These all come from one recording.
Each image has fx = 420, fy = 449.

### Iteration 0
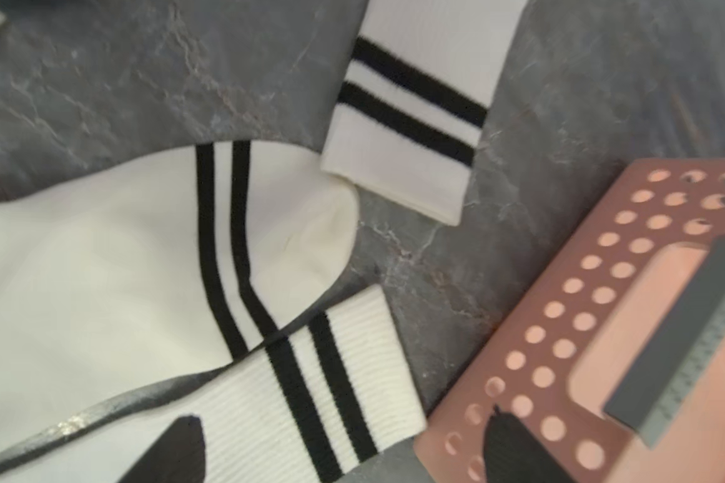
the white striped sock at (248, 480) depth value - 173 mm
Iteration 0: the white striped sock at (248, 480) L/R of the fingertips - left

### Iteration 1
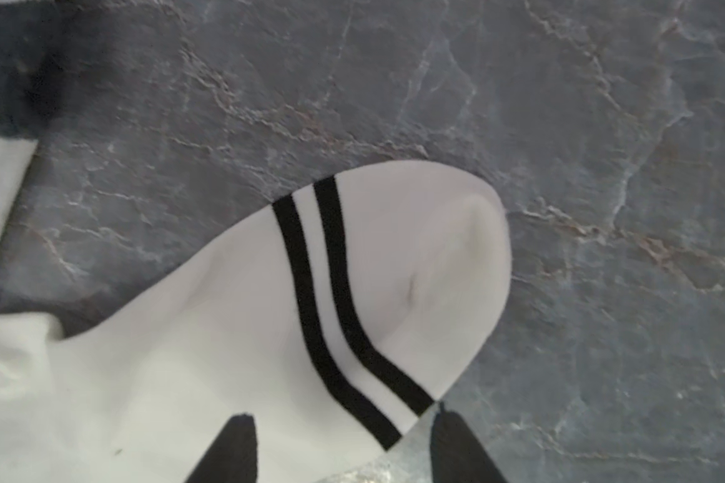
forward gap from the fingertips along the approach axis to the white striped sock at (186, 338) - 29 mm
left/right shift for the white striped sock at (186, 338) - 43 mm to the left

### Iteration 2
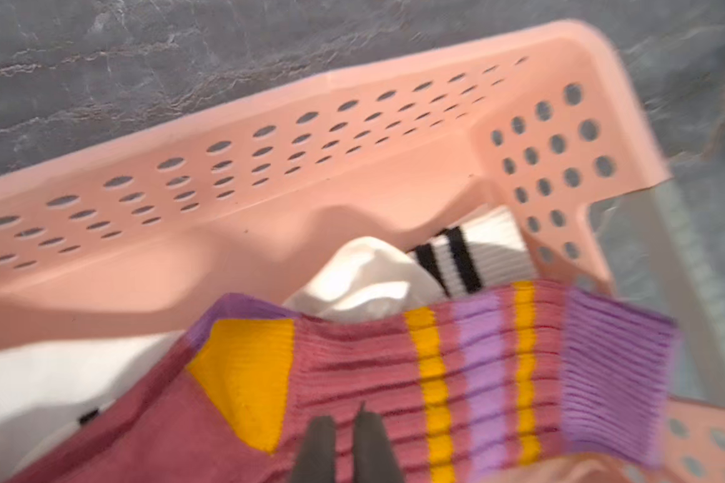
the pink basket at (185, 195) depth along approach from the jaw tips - 80 mm

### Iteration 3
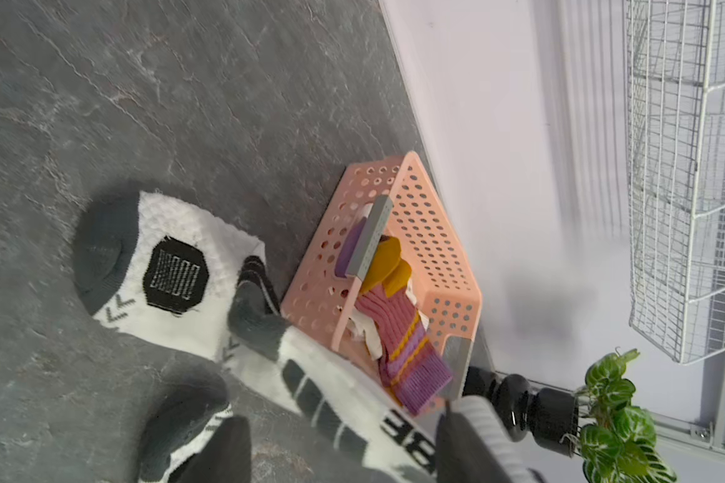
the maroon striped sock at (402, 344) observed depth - 508 mm
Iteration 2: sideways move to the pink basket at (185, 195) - 57 mm to the left
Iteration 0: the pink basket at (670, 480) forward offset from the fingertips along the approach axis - 120 mm
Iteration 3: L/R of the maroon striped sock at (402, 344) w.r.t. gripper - right
